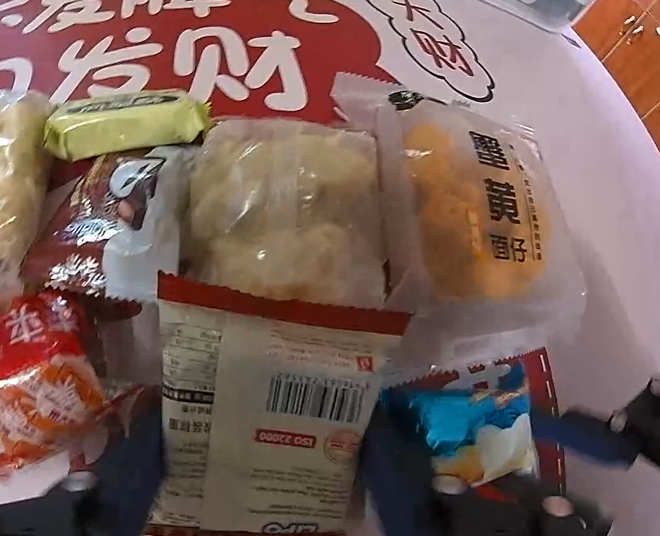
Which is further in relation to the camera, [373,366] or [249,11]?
[249,11]

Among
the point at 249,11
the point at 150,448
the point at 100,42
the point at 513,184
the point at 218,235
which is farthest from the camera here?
the point at 249,11

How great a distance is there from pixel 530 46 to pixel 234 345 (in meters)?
0.413

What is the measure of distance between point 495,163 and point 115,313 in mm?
146

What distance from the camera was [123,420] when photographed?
0.341ft

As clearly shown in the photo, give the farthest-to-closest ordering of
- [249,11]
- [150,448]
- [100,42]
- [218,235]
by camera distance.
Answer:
1. [249,11]
2. [100,42]
3. [218,235]
4. [150,448]

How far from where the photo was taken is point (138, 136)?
122 millimetres

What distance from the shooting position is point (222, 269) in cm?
10.9

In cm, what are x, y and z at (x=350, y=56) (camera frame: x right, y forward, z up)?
(1.7, 20.7, 12.4)

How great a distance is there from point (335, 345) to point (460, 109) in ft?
0.365

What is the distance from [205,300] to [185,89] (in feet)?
0.411

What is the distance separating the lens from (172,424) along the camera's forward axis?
0.087m

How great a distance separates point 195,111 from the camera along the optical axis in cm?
12.9

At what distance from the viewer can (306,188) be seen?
4.84 inches

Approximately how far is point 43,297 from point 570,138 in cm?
34.6

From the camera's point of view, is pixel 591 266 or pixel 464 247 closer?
pixel 464 247

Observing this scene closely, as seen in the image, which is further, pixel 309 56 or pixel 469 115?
pixel 309 56

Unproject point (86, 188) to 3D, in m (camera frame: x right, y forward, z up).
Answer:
(-0.080, 0.112, 0.029)

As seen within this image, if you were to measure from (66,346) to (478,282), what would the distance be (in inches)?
4.98

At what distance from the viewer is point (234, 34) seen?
0.624ft

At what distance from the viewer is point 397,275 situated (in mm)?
122

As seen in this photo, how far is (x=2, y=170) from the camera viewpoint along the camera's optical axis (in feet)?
0.300

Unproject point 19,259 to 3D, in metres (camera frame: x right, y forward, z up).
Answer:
(-0.089, 0.087, 0.005)
